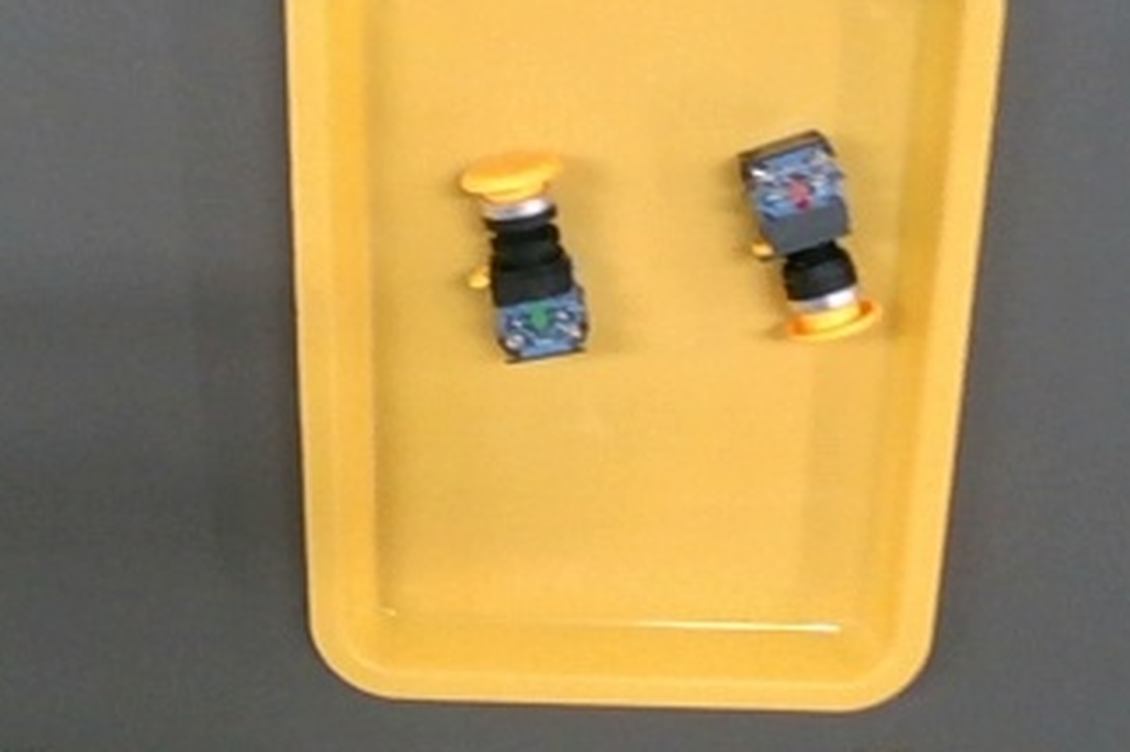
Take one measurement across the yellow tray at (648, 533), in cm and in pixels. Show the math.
True span: about 27.0 cm
Edge pixels: (295, 297), (973, 313)
Span in the image = sqrt((973 - 295)^2 + (313 - 297)^2) = 678 px
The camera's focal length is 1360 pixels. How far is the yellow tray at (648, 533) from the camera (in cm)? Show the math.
Distance = focal length * true span / span in the image = 1360 * 27.0 / 678 = 54.2 cm
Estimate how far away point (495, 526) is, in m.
0.599
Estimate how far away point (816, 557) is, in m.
0.599
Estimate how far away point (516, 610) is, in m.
0.612
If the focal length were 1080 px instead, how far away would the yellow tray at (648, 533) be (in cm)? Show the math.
Distance = focal length * true span / span in the image = 1080 * 27.0 / 678 = 43.0 cm
